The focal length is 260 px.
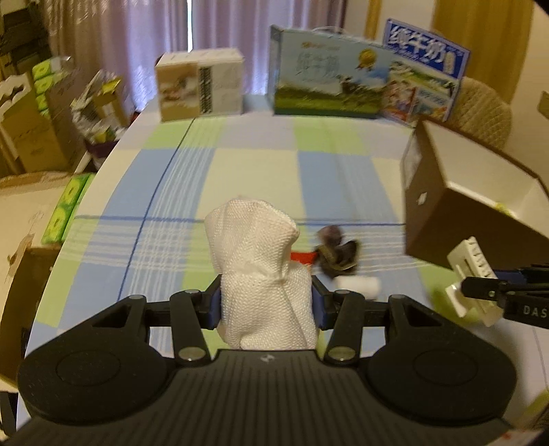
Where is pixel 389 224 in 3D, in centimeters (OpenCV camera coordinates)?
(17.9, 0.7, 34.9)

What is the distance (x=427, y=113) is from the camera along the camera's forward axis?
545 millimetres

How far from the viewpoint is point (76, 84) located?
2.624ft

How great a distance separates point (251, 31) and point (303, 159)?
1.183 meters

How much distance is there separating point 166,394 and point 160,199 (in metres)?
0.339

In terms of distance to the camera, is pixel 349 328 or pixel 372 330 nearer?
pixel 349 328

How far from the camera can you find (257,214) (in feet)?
0.422

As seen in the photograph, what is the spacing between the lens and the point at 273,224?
123 millimetres

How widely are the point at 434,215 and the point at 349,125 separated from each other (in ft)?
1.207

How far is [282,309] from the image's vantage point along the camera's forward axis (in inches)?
4.53

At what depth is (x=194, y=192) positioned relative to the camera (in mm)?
363

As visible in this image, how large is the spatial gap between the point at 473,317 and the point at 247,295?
1.064ft

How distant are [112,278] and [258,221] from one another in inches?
9.09

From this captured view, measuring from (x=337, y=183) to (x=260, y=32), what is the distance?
4.111 feet

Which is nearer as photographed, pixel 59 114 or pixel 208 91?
pixel 208 91

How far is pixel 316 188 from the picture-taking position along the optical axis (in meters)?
0.387

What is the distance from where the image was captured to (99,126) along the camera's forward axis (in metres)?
0.820

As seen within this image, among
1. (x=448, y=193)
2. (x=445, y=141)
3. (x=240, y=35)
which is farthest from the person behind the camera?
(x=240, y=35)

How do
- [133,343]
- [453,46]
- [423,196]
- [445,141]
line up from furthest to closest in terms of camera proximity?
[453,46] → [445,141] → [423,196] → [133,343]

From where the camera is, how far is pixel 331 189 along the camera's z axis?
1.273 ft

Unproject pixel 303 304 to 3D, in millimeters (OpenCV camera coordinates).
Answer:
(18, 42, 122)

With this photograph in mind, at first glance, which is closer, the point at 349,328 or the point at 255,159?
the point at 349,328

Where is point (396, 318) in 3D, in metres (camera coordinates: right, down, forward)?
(0.044, 0.034, 0.076)
